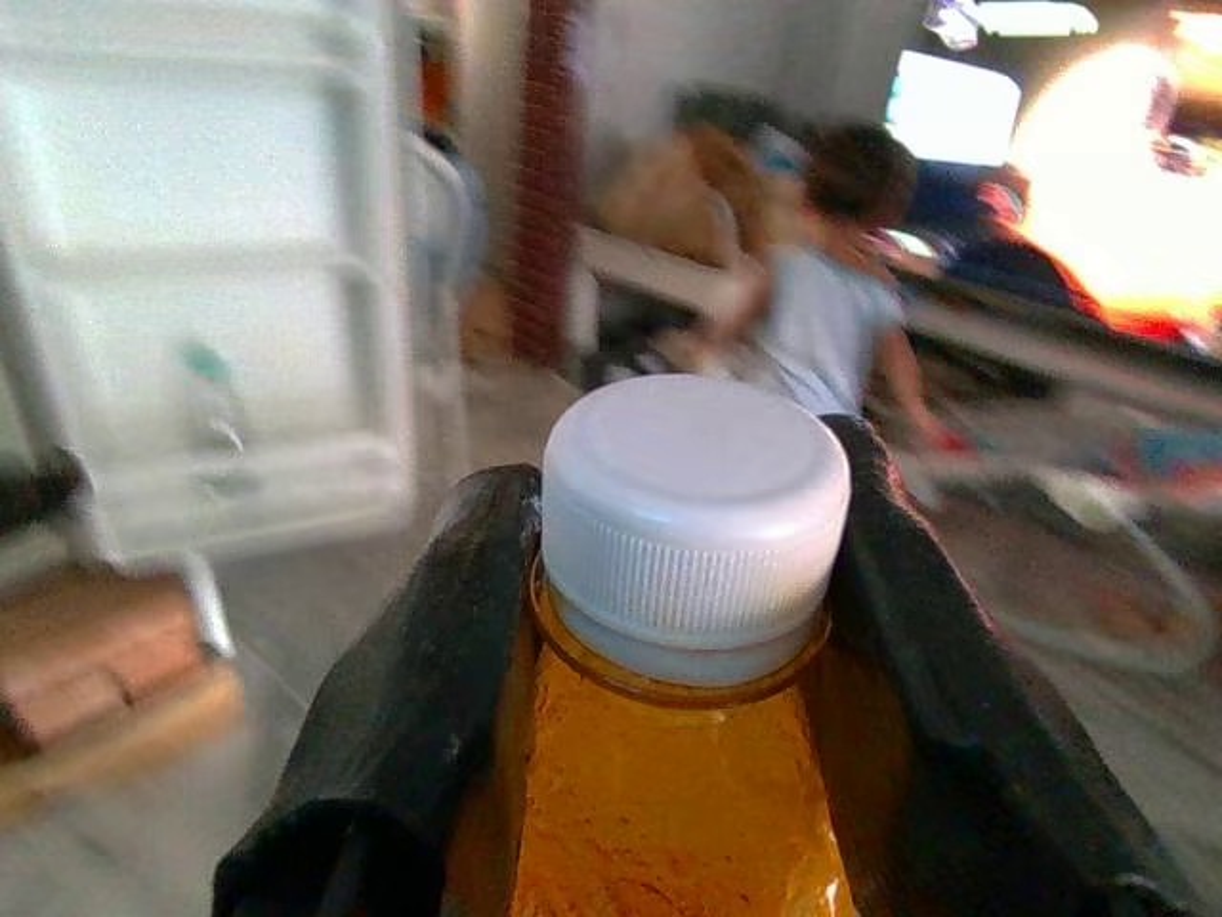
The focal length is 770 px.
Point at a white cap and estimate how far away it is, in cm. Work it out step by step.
Location: (697, 491)
Edges: (543, 510), (836, 549)
Span in the image = √((836 - 543)² + (549 - 510)²) = 296 px
Physical span ≈ 2.7 cm
Distance from the camera = focal length × physical span / span in the image = 770 × 2.7 / 296 = 7.0 cm
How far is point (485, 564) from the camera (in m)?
0.07
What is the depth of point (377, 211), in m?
0.86
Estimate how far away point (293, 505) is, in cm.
93.4
